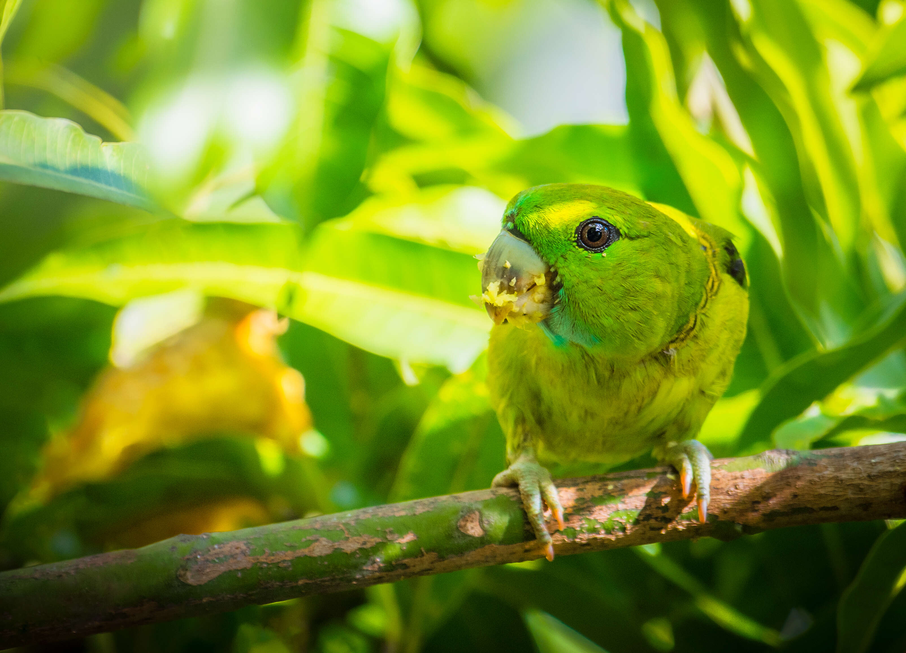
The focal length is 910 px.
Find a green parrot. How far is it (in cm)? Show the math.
Position in the image: (607, 336)
Edge pixels: (550, 559), (621, 191)
Size in pixels = √((621 - 550)² + (559 - 191)²) = 375 px
True size ≈ 7.8 cm
Distance from the camera = focal length · true size / size in pixels = 910 · 7.8 / 375 = 18.9 cm
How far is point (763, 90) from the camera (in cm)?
24.0
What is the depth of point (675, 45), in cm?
24.2
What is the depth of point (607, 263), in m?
0.17
